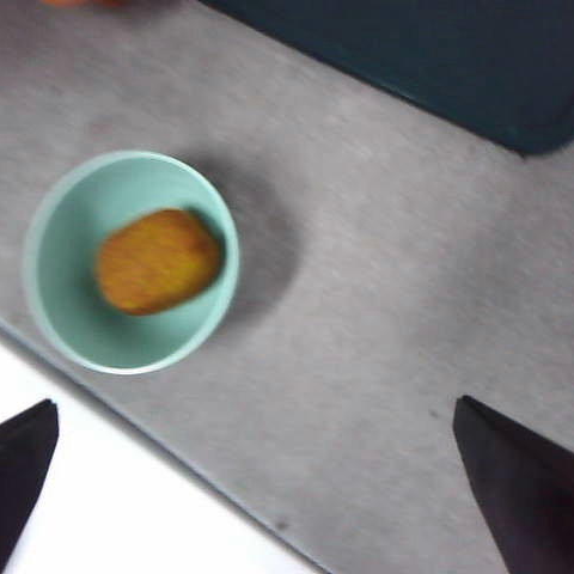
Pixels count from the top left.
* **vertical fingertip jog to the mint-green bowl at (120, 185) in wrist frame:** 12 millimetres up.
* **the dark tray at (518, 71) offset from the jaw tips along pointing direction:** 217 millimetres.
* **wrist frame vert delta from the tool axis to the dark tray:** 74 millimetres up.
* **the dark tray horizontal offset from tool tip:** 144 millimetres right.
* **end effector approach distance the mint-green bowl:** 213 millimetres.
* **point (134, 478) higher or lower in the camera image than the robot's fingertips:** Lower.
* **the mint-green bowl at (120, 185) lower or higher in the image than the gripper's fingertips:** Higher.
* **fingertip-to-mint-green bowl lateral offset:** 80 millimetres left.
